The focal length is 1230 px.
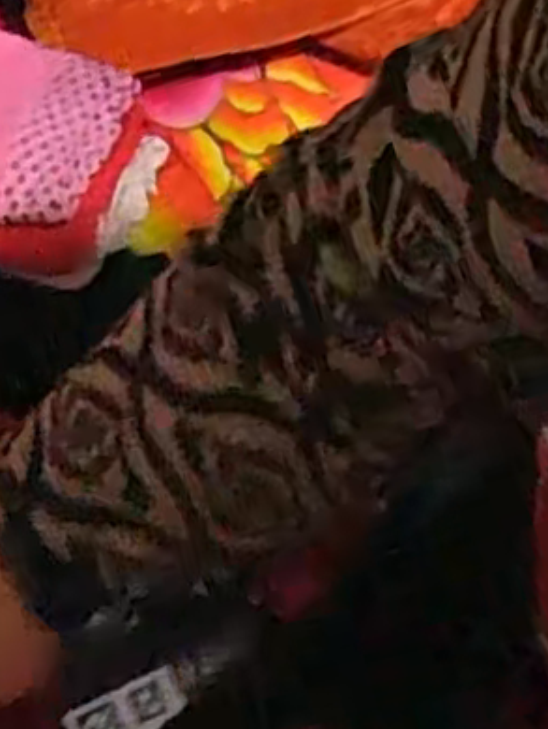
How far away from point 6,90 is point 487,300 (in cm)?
43.6

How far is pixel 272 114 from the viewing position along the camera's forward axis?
28.68 inches

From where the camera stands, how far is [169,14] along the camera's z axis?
70.6 cm

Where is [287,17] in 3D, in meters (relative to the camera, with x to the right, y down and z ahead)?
(0.007, -0.206, 0.731)

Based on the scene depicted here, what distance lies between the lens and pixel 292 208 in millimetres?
351

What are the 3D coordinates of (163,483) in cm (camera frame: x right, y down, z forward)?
(-3.4, 3.6, 37.6)

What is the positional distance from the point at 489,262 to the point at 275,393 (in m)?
0.089

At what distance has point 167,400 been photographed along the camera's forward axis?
372 mm

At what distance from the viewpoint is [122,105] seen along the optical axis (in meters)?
0.679

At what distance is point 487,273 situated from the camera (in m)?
0.301

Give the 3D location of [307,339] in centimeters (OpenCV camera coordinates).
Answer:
(0.9, -0.7, 35.5)

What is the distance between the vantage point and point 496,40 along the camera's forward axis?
28.2 centimetres

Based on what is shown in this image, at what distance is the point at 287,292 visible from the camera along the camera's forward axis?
0.354 m

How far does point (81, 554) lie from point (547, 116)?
192mm

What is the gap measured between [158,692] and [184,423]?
8.3cm

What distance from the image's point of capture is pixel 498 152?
285 millimetres

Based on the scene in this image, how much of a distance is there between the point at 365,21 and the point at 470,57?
1.564ft
